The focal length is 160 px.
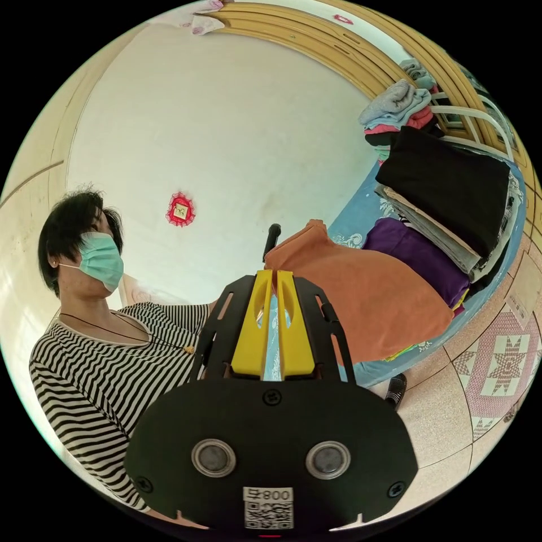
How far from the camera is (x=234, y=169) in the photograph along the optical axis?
0.875 metres

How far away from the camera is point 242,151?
804 millimetres

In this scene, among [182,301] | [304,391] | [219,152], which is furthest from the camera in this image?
[182,301]

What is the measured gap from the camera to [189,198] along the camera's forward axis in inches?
38.55

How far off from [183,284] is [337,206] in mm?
1571

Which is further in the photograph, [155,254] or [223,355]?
[155,254]

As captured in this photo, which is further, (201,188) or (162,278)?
(162,278)

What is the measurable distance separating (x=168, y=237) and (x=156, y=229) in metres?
0.137

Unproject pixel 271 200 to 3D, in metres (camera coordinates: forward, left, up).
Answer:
(1.010, 0.014, 0.516)

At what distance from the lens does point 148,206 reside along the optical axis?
3.200ft

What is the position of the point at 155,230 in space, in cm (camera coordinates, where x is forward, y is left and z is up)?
(110.6, 100.8, 39.8)

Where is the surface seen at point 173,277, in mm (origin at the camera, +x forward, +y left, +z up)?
(1423, 1011, -6)

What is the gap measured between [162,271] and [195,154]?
3.728 ft

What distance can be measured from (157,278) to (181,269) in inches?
14.75

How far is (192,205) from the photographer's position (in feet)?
3.327

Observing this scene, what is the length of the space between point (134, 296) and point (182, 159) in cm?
194.7

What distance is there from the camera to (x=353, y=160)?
80.3 centimetres

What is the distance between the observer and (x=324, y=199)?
993mm

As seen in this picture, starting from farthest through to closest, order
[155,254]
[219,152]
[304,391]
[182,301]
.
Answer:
[182,301], [155,254], [219,152], [304,391]

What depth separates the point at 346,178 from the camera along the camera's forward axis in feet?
2.920

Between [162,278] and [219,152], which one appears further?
[162,278]

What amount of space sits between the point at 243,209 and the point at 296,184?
405mm

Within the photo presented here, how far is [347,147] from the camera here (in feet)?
2.482
